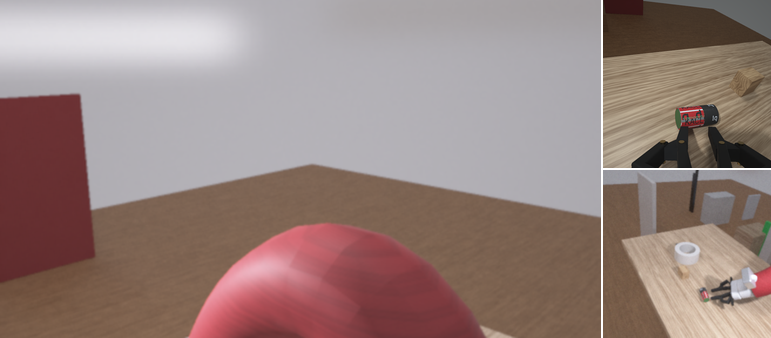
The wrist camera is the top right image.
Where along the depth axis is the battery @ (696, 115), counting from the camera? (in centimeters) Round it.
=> Approximately 15 centimeters.
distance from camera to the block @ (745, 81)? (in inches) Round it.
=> Approximately 9 inches.
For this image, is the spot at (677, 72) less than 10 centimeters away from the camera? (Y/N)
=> N.
